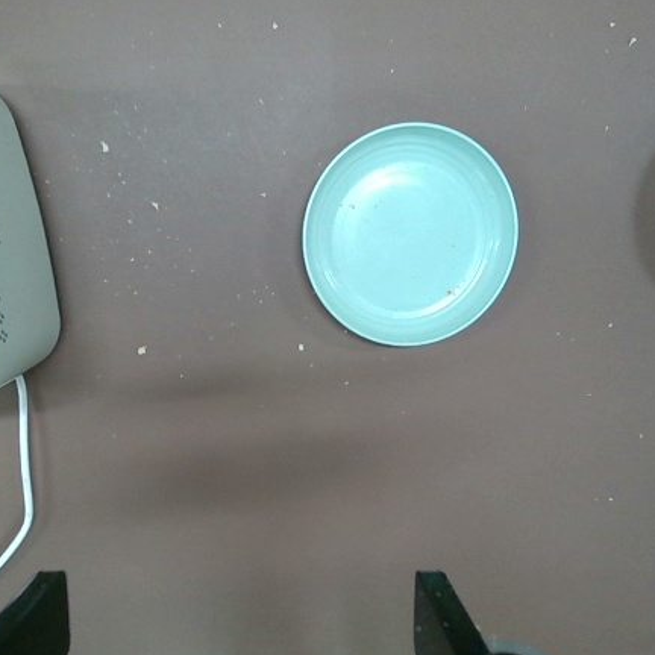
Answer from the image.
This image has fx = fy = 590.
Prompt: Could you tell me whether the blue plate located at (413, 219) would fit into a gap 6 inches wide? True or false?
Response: false

